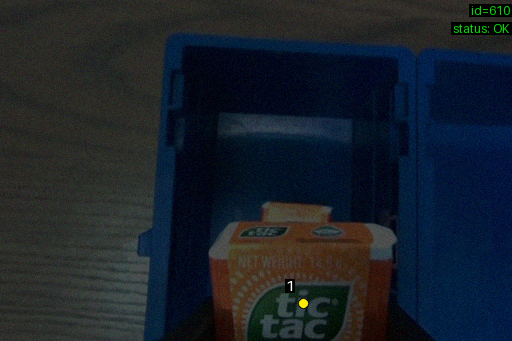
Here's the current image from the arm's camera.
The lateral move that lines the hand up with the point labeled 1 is 3 millimetres right.
